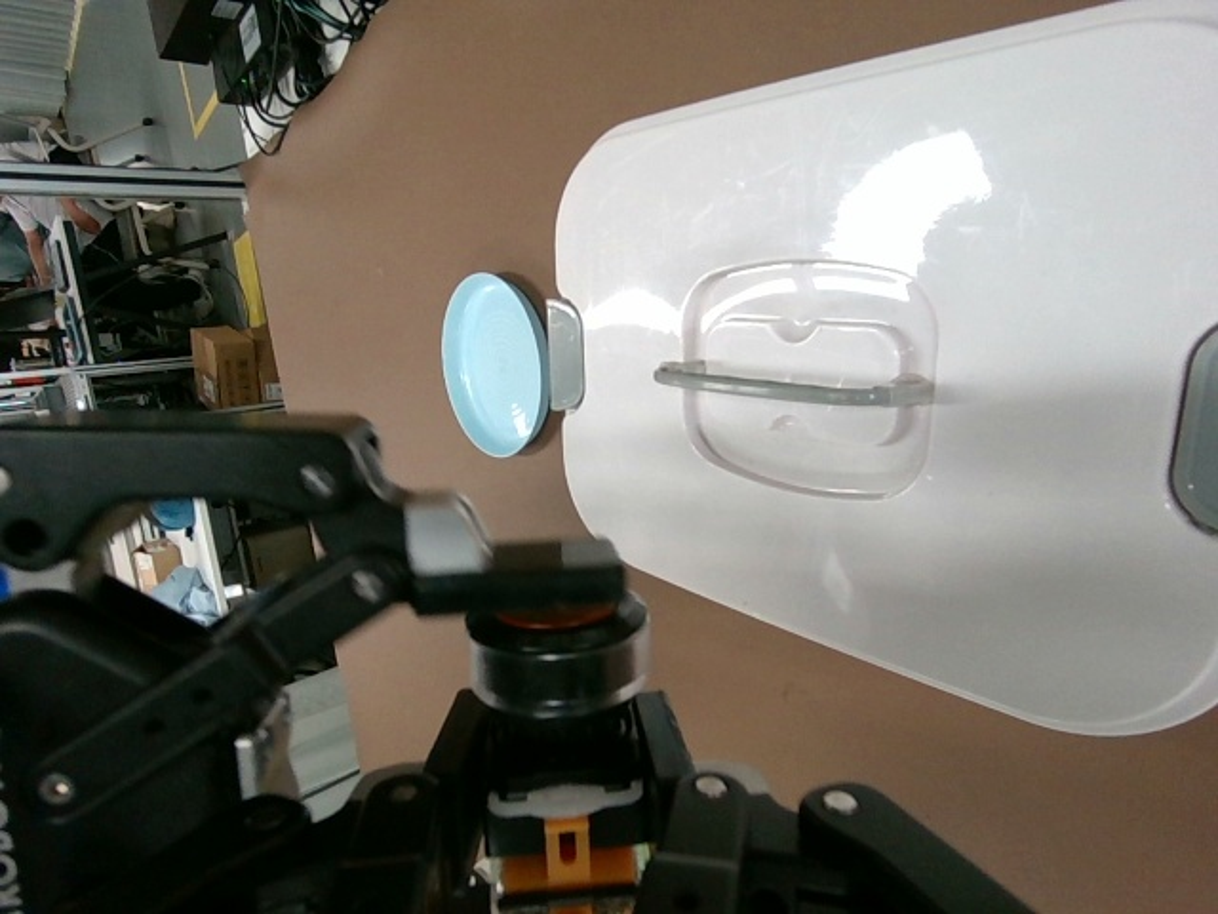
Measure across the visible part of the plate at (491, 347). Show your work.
Actual size ≈ 17.9 cm
Edges: (494, 277), (494, 456)
Size in pixels = 456 − 277 = 179 px
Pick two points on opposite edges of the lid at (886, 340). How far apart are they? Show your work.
Actual size ≈ 23.3 cm
Edges: (886, 59), (886, 667)
Size in pixels = 667 − 59 = 608 px
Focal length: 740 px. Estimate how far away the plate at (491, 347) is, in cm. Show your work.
Distance = focal length × actual size ÷ size in pixels = 740 × 17.9 ÷ 179 = 74.0 cm
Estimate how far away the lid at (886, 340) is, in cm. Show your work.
Distance = focal length × actual size ÷ size in pixels = 740 × 23.3 ÷ 608 = 28.4 cm
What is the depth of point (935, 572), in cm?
28.0
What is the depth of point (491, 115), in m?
0.687
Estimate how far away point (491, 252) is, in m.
0.728
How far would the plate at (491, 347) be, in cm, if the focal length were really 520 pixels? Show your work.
Distance = focal length × actual size ÷ size in pixels = 520 × 17.9 ÷ 179 = 52.0 cm
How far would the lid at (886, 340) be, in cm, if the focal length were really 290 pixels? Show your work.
Distance = focal length × actual size ÷ size in pixels = 290 × 23.3 ÷ 608 = 11.1 cm
